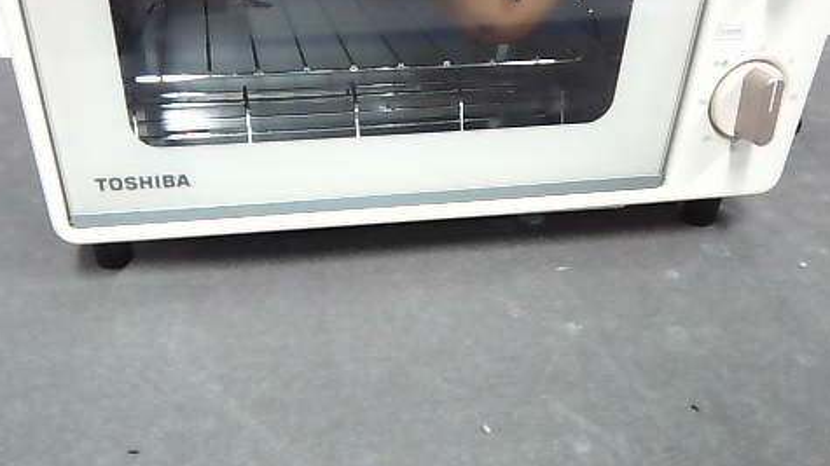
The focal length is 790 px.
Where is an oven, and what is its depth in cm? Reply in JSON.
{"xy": [186, 116], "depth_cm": 34.6}
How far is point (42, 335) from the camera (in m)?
0.35
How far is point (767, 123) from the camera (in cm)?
36.5
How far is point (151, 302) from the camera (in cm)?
37.5
